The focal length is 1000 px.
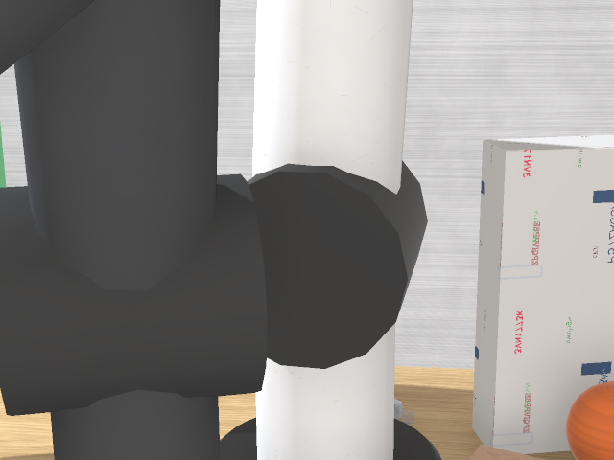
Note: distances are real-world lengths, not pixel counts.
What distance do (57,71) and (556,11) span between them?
0.66 meters

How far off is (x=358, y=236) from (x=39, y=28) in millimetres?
231

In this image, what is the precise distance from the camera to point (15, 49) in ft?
0.86

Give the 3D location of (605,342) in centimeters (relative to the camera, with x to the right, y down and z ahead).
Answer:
(18.3, 6.9, 62.0)

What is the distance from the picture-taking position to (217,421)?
0.42 m

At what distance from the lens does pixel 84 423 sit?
15.26 inches

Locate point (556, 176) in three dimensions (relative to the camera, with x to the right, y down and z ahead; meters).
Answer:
(0.145, -0.031, 0.586)

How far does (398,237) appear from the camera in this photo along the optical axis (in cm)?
46.4

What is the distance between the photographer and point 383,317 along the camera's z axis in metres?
0.48

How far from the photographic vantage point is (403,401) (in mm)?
709

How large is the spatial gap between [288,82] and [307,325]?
0.383ft

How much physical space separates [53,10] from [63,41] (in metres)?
0.04

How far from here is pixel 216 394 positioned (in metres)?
0.40

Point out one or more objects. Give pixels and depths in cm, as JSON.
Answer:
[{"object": "box", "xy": [551, 282], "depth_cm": 60.3}]

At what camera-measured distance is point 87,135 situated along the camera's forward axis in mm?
324

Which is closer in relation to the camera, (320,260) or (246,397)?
(320,260)

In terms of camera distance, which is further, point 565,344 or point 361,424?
point 565,344
